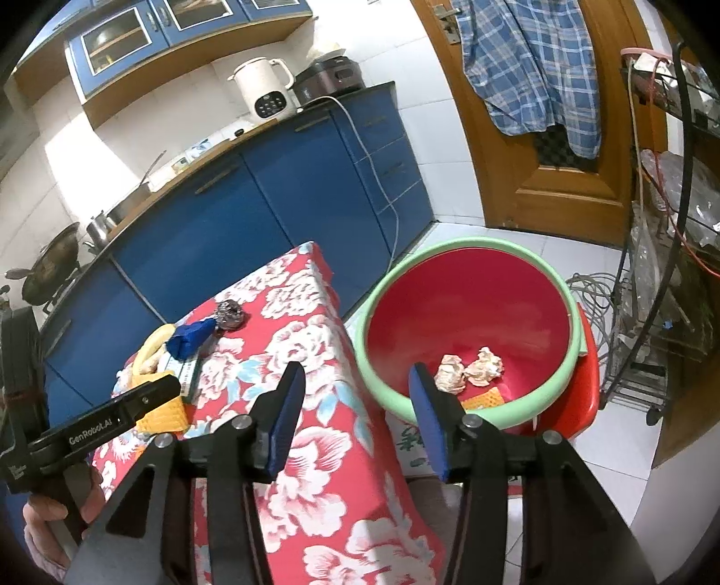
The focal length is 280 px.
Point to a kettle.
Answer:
(263,90)

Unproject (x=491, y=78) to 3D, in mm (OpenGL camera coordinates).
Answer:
(468, 774, -656)

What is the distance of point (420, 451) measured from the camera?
39.6 centimetres

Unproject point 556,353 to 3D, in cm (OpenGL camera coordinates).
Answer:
(22.9, -6.4, -25.5)

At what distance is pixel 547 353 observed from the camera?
0.291 m

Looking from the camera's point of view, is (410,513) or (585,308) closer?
(410,513)

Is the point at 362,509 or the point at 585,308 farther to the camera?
the point at 585,308

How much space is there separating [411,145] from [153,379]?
52.01 inches

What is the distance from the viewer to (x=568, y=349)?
19.3 cm

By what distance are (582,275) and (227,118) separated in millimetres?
1663

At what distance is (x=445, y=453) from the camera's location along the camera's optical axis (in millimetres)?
67

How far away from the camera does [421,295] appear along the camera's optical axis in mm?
375

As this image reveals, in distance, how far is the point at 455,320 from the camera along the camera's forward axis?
0.415m

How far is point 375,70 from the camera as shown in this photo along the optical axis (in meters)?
0.944

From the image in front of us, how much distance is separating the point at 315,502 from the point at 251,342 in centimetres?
22.7

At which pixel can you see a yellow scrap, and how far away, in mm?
(486, 398), 400 mm

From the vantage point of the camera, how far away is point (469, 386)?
0.437 meters

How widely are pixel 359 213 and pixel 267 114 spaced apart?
52.5 centimetres

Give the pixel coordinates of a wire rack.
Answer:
(666, 270)

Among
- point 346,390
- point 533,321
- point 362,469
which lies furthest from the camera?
point 533,321
